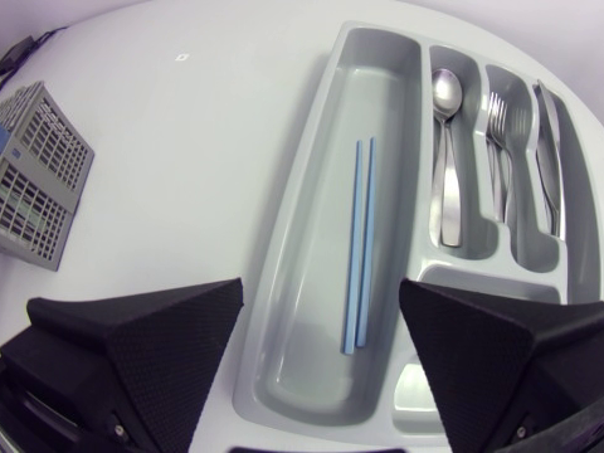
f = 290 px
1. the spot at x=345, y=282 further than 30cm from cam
no
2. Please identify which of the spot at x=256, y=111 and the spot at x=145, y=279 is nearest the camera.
the spot at x=145, y=279
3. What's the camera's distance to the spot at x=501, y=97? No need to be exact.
~24cm
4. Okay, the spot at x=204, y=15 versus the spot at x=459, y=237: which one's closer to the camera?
the spot at x=459, y=237
